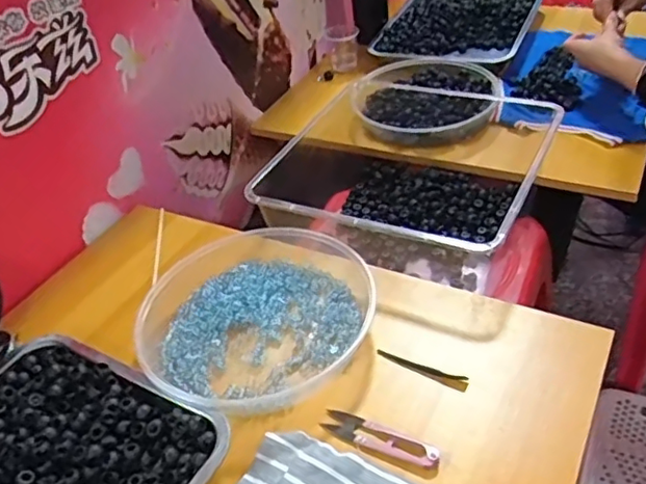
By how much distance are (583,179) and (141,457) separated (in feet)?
2.476

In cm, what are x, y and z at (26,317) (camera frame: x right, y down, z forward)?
(-34.1, 8.7, 72.5)

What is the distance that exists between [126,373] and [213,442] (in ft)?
0.381

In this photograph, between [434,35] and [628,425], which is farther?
[434,35]

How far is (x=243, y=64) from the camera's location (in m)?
0.983

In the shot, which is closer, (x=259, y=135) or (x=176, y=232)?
(x=176, y=232)

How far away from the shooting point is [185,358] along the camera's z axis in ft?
1.953

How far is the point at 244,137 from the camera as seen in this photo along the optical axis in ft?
3.336

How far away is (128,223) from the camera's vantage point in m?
0.815

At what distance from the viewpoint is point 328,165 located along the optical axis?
3.091 ft

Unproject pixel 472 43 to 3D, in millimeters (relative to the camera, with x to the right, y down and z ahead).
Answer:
(281, -374, 1152)

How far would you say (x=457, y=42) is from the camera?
45.05 inches

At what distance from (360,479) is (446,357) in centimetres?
14.5

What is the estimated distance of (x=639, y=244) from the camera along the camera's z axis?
4.509 feet

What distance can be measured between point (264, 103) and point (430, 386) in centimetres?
66.5

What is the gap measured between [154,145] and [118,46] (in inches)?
5.52

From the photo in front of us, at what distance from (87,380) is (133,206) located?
0.320 metres

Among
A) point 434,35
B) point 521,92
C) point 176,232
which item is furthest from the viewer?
point 434,35

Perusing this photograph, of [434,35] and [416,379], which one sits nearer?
[416,379]

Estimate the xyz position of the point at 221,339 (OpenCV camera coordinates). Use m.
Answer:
(-0.100, 0.095, 0.611)

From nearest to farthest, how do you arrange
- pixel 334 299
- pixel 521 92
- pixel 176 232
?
pixel 334 299 → pixel 176 232 → pixel 521 92

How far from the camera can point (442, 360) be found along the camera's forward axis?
1.861ft

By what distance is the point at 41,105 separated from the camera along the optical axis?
0.676 metres
